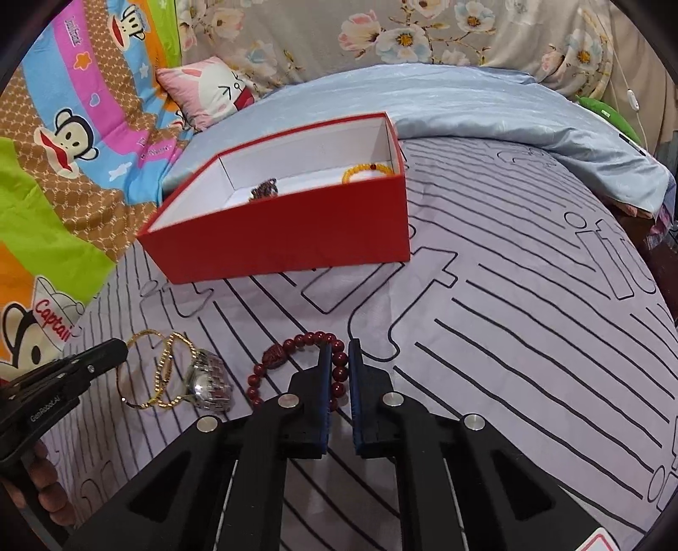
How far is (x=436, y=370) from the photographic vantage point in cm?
12.8

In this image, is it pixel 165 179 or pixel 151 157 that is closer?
pixel 165 179

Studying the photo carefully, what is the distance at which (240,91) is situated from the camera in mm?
807

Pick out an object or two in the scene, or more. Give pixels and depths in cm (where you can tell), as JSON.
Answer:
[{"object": "watch", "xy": [210, 381], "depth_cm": 13.8}, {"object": "bangles", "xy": [160, 369]}, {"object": "red bead bracelet", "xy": [297, 365]}]

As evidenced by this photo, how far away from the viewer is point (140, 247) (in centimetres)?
30.9

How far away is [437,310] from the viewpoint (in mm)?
151

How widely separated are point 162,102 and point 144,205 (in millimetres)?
563

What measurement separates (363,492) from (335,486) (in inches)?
0.55

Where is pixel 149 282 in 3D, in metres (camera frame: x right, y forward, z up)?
(-0.221, 0.245, 0.003)

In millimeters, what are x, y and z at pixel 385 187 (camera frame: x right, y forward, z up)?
(25, 139, 55)

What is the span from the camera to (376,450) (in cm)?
6.1

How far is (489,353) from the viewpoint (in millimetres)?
124

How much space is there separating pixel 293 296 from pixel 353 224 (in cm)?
6.6

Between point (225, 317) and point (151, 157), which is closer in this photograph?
point (225, 317)

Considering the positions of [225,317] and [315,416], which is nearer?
[315,416]

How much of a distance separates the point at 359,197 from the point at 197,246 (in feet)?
0.433

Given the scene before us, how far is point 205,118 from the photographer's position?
2.342 feet

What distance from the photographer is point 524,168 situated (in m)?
0.237
